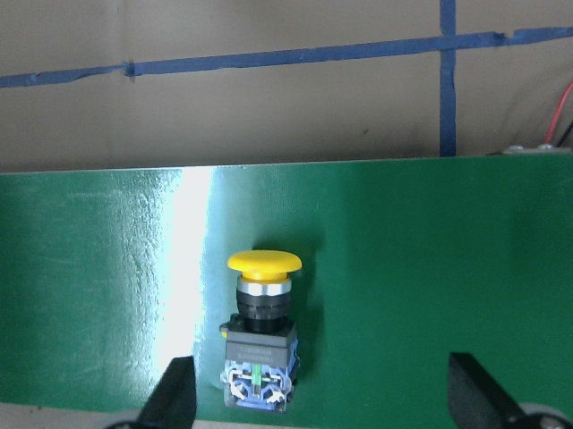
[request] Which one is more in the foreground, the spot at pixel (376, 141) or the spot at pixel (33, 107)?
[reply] Of the spot at pixel (376, 141) and the spot at pixel (33, 107), the shallower in depth is the spot at pixel (376, 141).
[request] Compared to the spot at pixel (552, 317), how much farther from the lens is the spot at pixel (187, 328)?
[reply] How much farther the spot at pixel (187, 328) is than the spot at pixel (552, 317) from the camera: 0.039 m.
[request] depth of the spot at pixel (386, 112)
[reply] In camera coordinates, the spot at pixel (386, 112) has a depth of 0.291 m.
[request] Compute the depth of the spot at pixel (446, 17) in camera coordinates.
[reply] The depth at the spot at pixel (446, 17) is 0.282 m.
